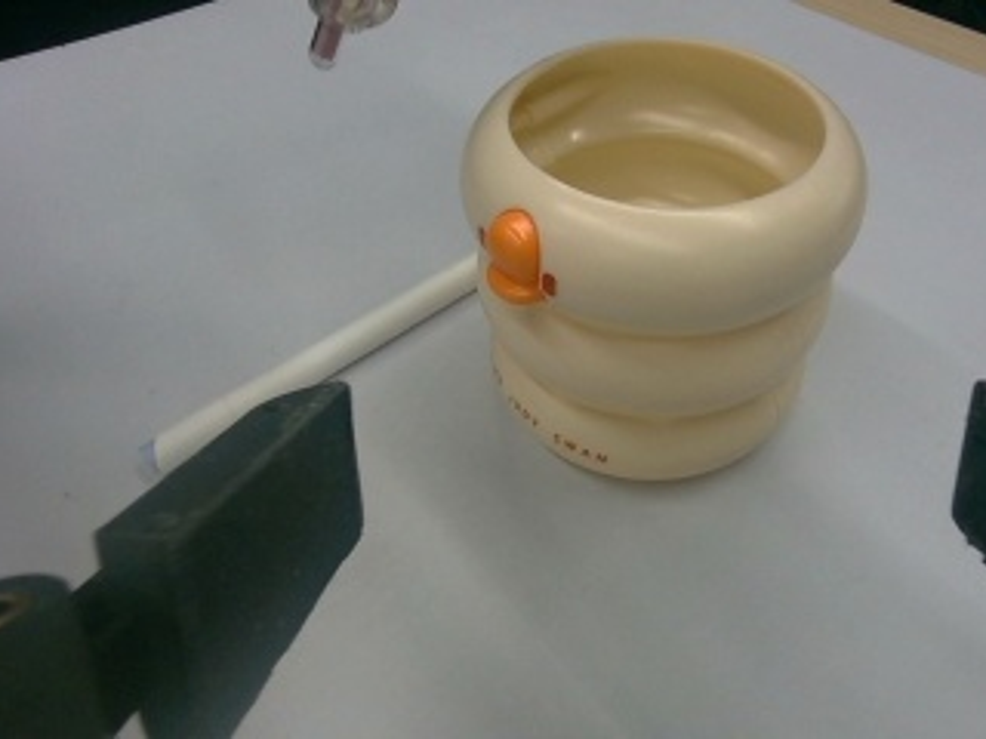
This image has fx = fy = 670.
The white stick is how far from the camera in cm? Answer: 24.5
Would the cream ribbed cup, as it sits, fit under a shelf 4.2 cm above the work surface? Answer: No
